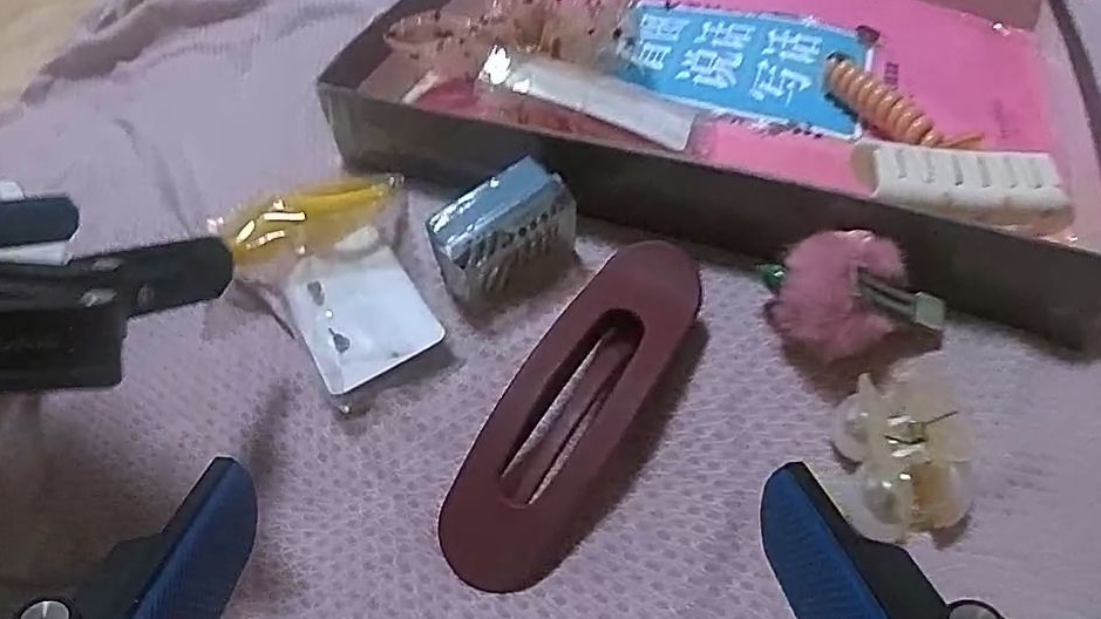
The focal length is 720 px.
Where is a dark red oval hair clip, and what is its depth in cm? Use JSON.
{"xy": [517, 503], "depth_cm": 17.6}
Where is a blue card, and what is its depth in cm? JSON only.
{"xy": [713, 59], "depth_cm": 30.1}
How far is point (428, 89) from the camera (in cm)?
32.3
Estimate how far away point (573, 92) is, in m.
0.257
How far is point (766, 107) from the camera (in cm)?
27.8
